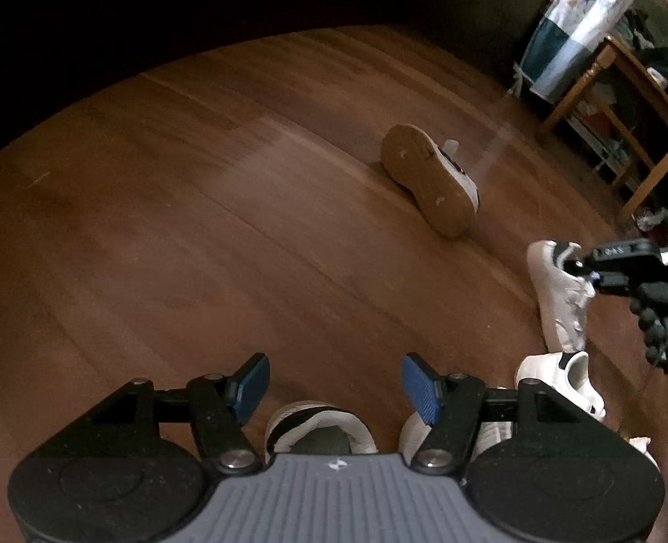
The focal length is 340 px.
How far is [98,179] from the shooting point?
265 millimetres

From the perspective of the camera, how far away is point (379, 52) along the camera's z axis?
72.6 cm

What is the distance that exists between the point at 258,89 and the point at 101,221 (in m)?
0.306

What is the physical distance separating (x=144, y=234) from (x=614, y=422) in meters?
0.610

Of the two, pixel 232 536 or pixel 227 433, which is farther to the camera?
pixel 227 433

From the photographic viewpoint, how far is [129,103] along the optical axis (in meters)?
0.337

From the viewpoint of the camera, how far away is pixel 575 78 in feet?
2.623

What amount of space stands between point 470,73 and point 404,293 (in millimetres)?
1054

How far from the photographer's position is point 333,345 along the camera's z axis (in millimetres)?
258

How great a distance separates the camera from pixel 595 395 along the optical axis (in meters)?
0.240

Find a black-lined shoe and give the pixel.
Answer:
(317, 429)

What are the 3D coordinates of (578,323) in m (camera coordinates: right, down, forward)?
(0.272, 0.056, 0.300)

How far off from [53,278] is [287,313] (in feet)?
0.664

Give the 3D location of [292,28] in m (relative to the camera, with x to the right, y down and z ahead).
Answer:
(-0.098, -0.564, 0.631)

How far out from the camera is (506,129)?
2.379 ft

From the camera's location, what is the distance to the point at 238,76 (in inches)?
17.36

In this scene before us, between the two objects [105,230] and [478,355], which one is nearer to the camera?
[105,230]

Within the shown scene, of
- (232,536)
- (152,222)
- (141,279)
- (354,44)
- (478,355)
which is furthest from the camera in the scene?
(354,44)
